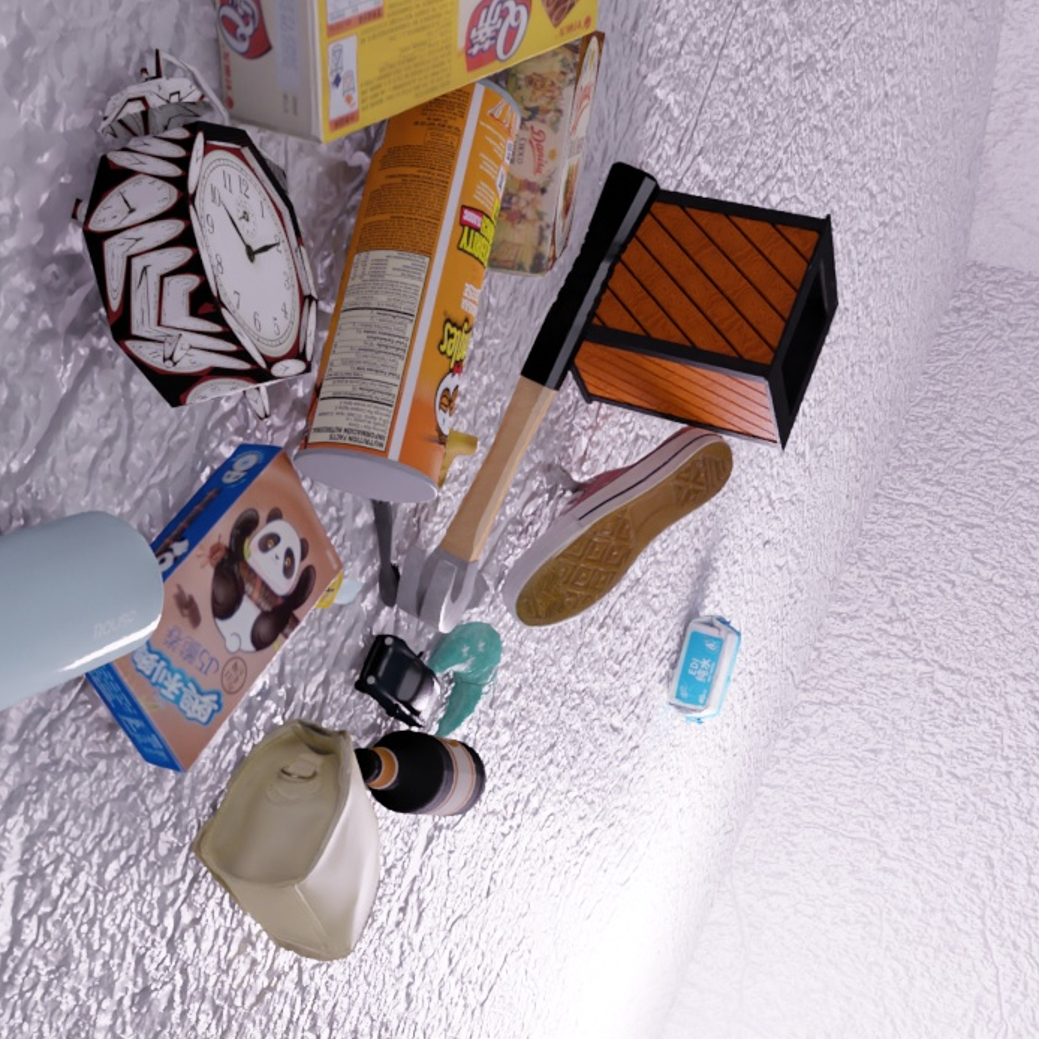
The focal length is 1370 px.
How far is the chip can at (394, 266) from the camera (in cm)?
71.9
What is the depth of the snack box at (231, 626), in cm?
69.2
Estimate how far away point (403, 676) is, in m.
0.941
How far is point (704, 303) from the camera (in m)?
1.023
